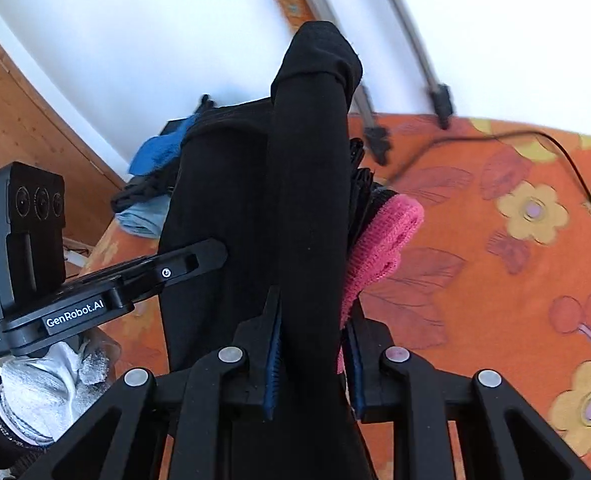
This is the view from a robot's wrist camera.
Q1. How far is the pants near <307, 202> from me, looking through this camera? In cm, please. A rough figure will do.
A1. approximately 9 cm

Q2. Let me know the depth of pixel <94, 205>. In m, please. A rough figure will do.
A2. approximately 1.55 m

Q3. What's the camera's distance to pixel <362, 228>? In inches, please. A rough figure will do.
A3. approximately 4 in

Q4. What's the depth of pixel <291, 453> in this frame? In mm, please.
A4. approximately 103 mm

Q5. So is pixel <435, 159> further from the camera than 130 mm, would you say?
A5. yes

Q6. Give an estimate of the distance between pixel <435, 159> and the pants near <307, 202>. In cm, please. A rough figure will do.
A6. approximately 27 cm

